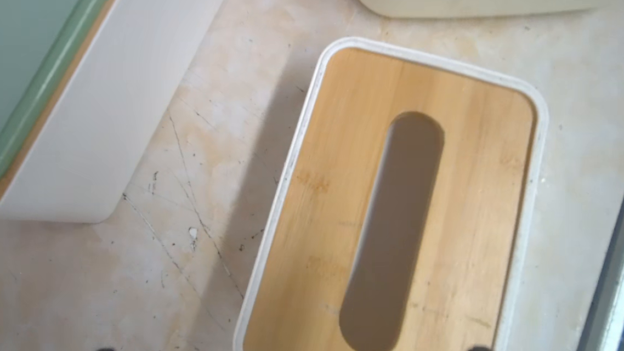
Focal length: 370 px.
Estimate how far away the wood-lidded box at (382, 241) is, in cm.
18.0
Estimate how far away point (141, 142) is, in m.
0.26
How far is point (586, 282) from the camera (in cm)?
22.9
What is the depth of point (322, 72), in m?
0.21
